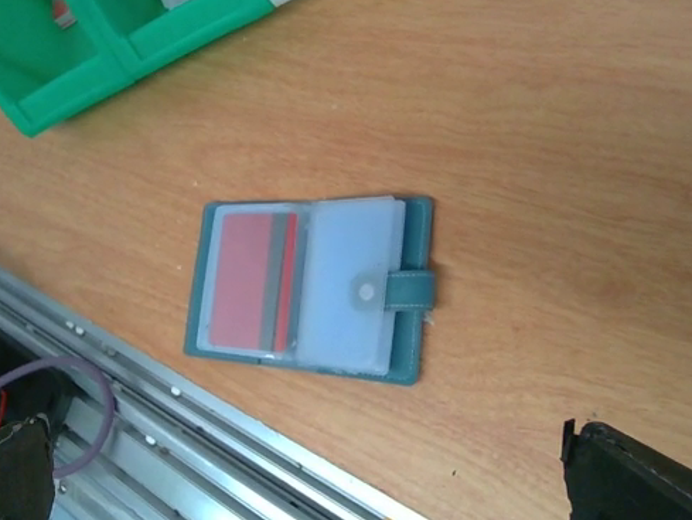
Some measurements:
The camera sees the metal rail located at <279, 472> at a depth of 33.0 cm.
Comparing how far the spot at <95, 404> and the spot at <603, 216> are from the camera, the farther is the spot at <95, 404>.
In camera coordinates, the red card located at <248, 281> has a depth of 34.3 cm.
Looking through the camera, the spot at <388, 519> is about 30.0 cm away.
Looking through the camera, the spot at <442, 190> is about 31.8 cm away.
